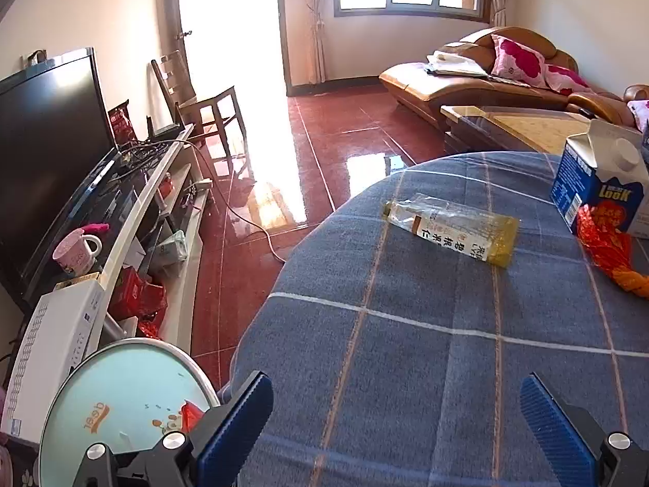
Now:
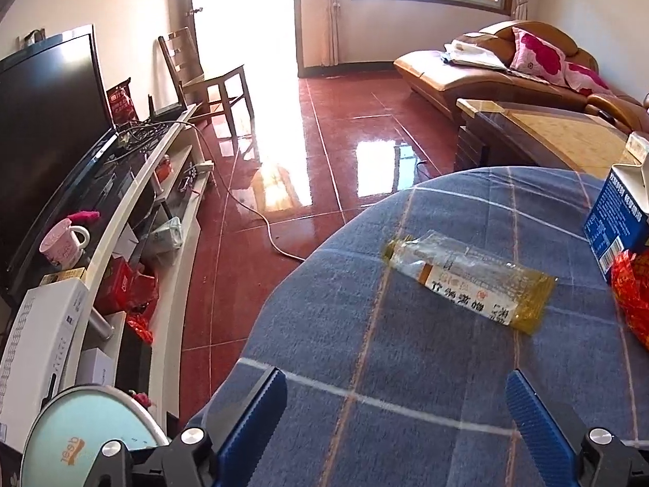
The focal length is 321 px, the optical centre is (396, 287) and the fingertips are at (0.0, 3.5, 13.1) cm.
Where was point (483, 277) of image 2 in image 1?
[462, 224]
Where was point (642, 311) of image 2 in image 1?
[602, 249]
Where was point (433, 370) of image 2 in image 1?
[427, 292]
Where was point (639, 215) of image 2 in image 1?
[590, 171]
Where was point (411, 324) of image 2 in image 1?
[407, 262]
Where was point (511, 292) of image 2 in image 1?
[485, 234]
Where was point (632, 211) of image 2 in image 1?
[584, 169]
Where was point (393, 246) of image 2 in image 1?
[389, 206]
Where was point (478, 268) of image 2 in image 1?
[458, 217]
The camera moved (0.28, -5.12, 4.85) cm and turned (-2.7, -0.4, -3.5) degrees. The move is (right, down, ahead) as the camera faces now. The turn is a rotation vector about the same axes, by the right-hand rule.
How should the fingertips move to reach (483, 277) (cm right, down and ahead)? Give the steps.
In image 1: (462, 224)
Lens distortion: small
Corrected for the turn = (462, 224) rotated by (2.7, 0.4, 3.5) degrees = (469, 212)
Shift in y = 212 - 277 = -65 px
Pixels from centre = 212 - 287 = -75 px
Depth = (focal length * move down - pixels from centre * move ahead) / shift = (321 * (-5.12) - (-75) * 4.85) / (-65) = (-1643.52 - (-363.75)) / (-65) = -1279.77 / (-65) = 19.7 cm
Right of the camera ~ 5.5 cm
Down from the camera ~ -0.6 cm
Offset = (right, down, depth) - fingertips = (5.5, -0.6, 19.7) - (0.0, 3.5, 13.1) = (5.5, -4.1, 6.6) cm
Would closing now pinch that exact spot? no
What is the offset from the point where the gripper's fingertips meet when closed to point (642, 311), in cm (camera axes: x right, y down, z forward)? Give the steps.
In image 1: (602, 249)
Lens distortion: too large to triangulate
Depth by eye ~ 18.1 cm
Right of the camera ~ 17.8 cm
Down from the camera ~ 1.8 cm
Offset = (right, down, depth) - fingertips = (17.8, 1.8, 18.1) - (0.0, 3.5, 13.1) = (17.8, -1.7, 5.0) cm
Would closing now pinch that exact spot? no
